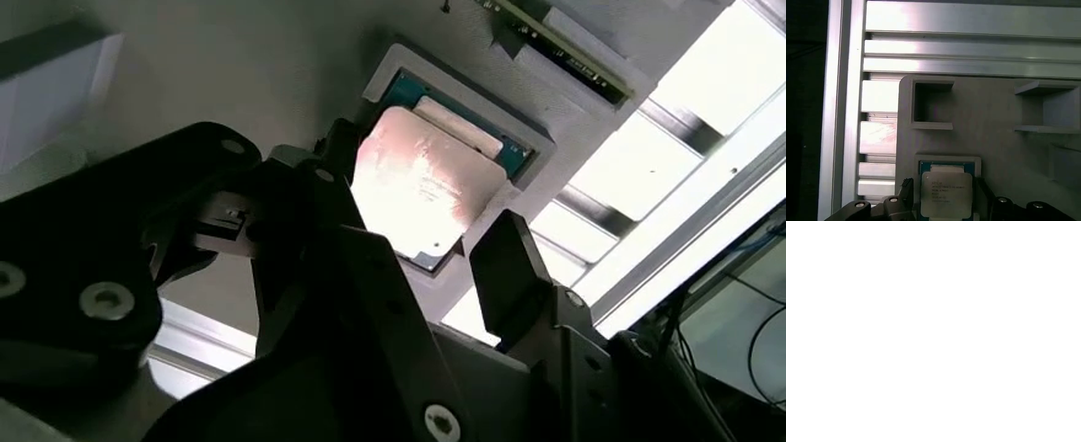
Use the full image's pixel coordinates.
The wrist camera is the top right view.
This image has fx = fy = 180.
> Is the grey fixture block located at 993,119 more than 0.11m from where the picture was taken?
Yes
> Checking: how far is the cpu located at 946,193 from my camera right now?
About 0.151m from the camera.
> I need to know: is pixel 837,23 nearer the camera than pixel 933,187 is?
No
